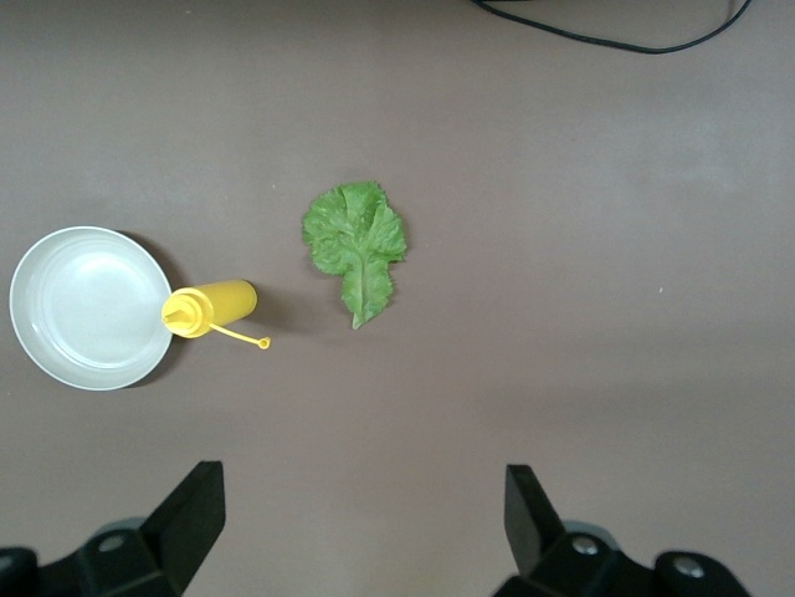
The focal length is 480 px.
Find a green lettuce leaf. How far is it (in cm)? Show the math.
Pixel: (354, 236)
Edge pixels: (327, 191), (389, 294)
Size in pixels = √((389 − 327)² + (294 − 191)²) = 120 px
True size ≈ 14.3 cm
Depth = focal length × true size ÷ size in pixels = 480 × 14.3 ÷ 120 = 57.2 cm
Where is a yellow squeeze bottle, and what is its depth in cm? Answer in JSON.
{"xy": [196, 310], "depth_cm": 44.2}
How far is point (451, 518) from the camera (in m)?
0.622
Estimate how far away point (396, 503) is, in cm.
62.1
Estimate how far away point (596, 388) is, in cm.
59.8
